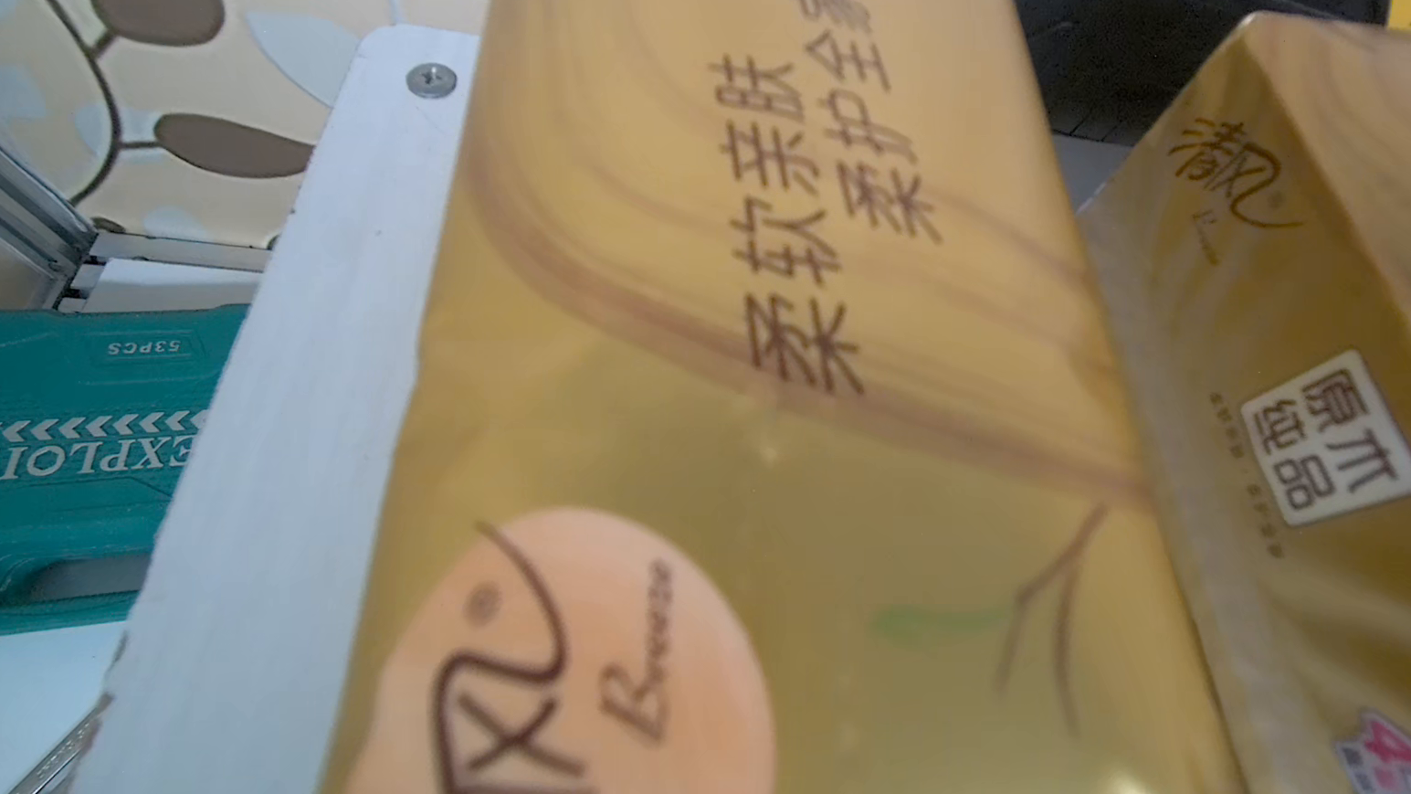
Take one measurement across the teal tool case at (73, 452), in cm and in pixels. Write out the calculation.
Real size ~ 18.2 cm
Edge pixels: (73, 314), (73, 623)
Apparent size = 623 - 314 = 309 px
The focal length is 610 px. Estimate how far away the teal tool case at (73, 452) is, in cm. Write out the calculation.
Distance from the camera = focal length * real size / apparent size = 610 * 18.2 / 309 = 35.9 cm
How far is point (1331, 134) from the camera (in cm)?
11.2
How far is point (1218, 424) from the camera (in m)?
0.126
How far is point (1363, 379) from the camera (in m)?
0.101
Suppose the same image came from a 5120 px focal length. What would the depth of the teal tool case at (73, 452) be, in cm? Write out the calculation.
Distance from the camera = focal length * real size / apparent size = 5120 * 18.2 / 309 = 301.6 cm
